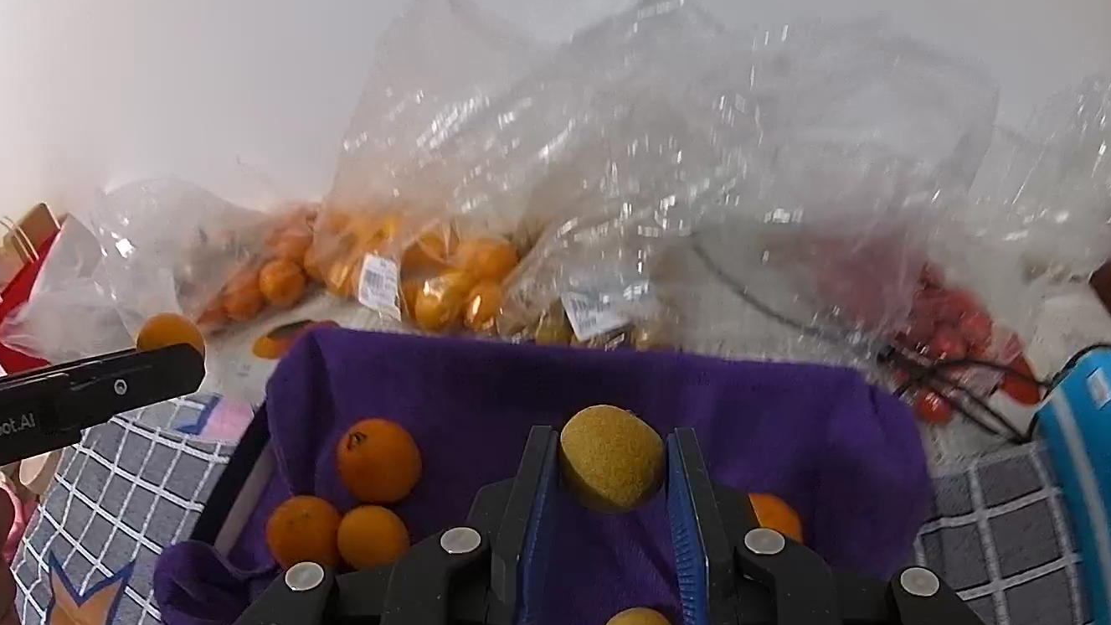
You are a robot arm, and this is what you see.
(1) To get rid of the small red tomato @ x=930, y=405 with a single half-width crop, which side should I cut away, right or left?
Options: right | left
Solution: right
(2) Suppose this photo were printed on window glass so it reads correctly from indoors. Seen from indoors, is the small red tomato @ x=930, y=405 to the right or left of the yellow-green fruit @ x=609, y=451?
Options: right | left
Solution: right
